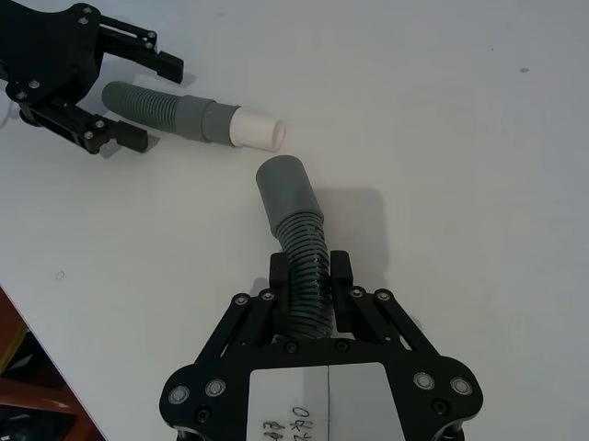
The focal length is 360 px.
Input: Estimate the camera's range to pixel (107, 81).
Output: Roughly 27.5cm
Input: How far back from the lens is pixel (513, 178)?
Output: Roughly 18.5cm
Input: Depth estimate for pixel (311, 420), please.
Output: Roughly 9.5cm
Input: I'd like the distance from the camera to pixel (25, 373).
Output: Roughly 76.9cm
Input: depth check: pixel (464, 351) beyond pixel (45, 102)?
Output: No
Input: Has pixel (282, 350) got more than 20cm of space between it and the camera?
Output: No
